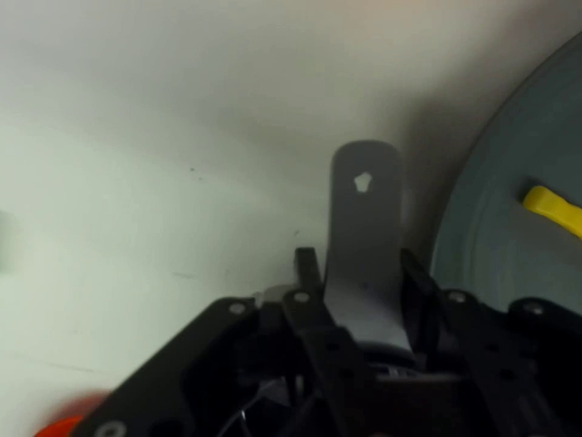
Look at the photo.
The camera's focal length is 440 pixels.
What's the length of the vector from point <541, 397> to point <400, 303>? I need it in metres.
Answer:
0.070 metres
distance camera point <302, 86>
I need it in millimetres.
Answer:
211 millimetres
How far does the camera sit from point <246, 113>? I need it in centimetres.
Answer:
21.2 centimetres
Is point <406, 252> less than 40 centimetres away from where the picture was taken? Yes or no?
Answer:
yes
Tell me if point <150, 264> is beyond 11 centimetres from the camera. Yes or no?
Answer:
yes
